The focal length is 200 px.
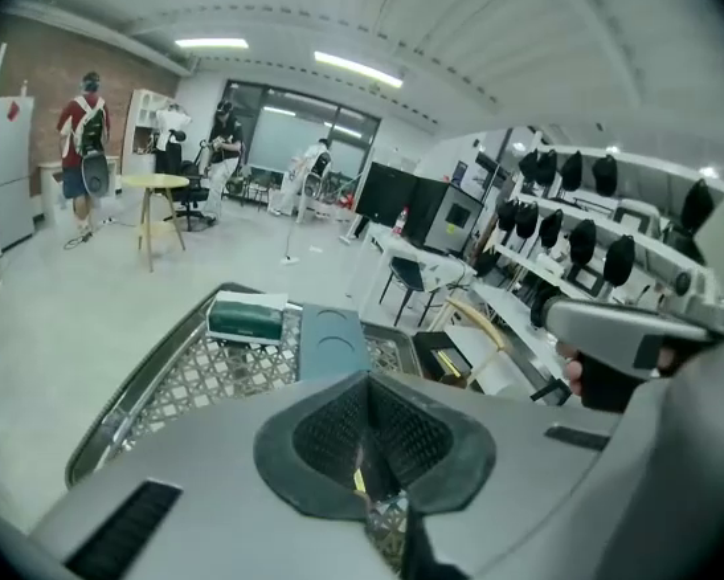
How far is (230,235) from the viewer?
7.299ft

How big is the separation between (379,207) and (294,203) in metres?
2.668

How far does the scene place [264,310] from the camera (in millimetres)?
406

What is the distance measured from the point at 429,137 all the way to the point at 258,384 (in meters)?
4.985

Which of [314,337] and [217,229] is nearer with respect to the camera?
[314,337]

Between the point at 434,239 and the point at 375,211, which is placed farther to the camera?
the point at 375,211

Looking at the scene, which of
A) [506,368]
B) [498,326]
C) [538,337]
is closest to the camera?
[538,337]

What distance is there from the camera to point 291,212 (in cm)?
358.2

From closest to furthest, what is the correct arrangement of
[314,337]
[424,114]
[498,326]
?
[314,337], [498,326], [424,114]

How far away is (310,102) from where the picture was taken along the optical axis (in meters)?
3.038

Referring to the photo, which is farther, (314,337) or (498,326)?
(498,326)

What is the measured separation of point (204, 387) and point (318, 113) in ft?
15.755

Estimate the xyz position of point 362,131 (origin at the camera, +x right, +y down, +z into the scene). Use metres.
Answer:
(-0.001, -3.316, 3.490)

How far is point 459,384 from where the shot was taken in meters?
0.838

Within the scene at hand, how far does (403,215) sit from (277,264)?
1.398 m

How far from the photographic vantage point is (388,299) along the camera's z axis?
7.084 ft

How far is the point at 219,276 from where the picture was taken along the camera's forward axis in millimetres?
1529

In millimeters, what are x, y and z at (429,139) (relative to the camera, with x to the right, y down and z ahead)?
(1468, -3233, 3538)

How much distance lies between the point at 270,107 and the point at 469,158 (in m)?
4.531

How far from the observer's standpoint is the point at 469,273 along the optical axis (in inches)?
56.36

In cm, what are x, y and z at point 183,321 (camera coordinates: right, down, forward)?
(-41.3, 7.8, 37.4)

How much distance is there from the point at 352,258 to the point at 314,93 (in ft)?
11.745

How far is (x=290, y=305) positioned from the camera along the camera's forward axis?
560 mm
